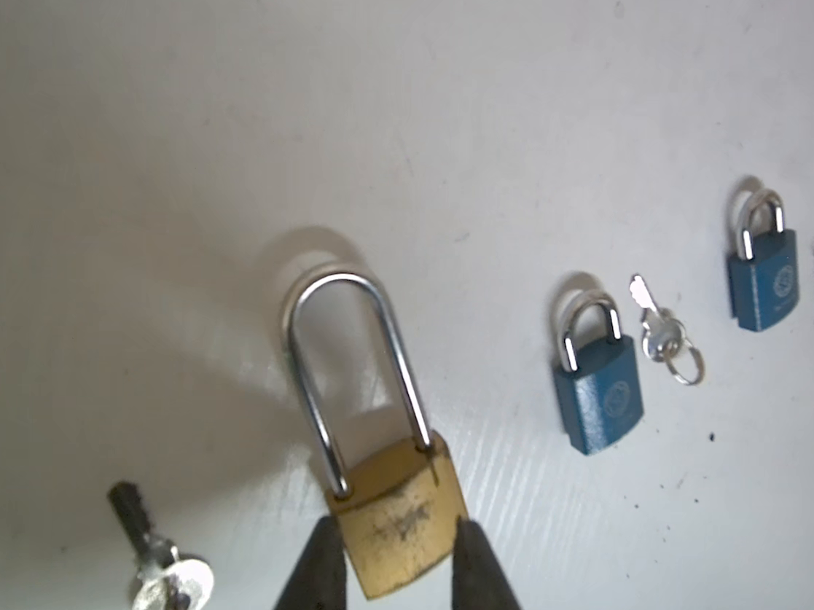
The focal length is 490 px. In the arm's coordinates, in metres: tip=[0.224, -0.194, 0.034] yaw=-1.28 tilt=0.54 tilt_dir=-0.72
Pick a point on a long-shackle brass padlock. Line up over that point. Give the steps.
Long-shackle brass padlock: at (396, 511)
Where the gripper would land: (362, 503)
Error right in the picture: about 0.007 m
Error up in the picture: about -0.003 m
Picture right, in the arm's axes = (cos(yaw), sin(yaw)) = (cos(-1.28), sin(-1.28)) = (0.287, -0.958)
Picture up, in the arm's axes = (-sin(yaw), cos(yaw)) = (0.958, 0.287)
Move = error right * picture right + error up * picture up = 0.007 * (0.287, -0.958) + (-0.003) * (0.958, 0.287) = (-0.001, -0.008) m
Target = tip + move = (0.224, -0.194) + (-0.001, -0.008) = (0.223, -0.202) m
Distance to move = sqrt((-0.001)^2 + (-0.008)^2) = 0.008 m
Lined up before moving (within 0.02 m)? 0.008 < 0.02, so yes
